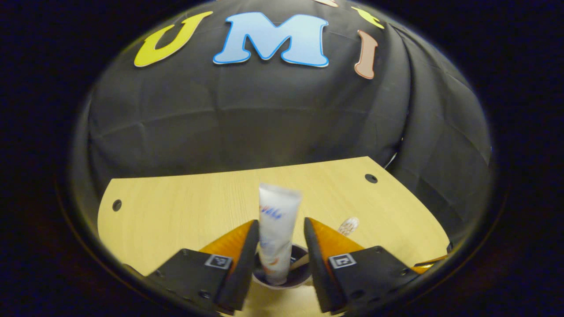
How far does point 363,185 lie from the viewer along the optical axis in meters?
0.416

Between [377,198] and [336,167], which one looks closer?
[377,198]

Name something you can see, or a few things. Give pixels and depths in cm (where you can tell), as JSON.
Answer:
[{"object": "white toothpaste tube", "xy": [279, 219], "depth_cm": 11.3}, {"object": "toothbrush handle", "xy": [299, 262]}, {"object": "round patterned coaster", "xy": [349, 226]}]

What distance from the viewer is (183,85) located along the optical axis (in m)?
0.326

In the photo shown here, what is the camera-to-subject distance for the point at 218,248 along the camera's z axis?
0.078 metres

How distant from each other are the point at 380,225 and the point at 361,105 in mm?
603

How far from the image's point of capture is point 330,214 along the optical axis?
0.318 meters

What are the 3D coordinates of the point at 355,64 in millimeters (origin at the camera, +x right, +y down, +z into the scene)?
(325, -486, 421)

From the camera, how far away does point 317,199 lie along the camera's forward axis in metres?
0.362

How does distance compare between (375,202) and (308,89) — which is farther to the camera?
(308,89)

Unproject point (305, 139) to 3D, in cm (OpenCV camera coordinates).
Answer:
(9.7, -10.6, 60.1)

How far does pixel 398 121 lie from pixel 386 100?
8.72 inches

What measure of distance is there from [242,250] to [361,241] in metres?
0.299

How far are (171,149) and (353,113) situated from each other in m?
0.826

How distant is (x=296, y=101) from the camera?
49.4 cm

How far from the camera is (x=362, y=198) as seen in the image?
0.362 metres

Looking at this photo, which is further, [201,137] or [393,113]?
[393,113]

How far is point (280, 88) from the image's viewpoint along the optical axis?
0.449 meters
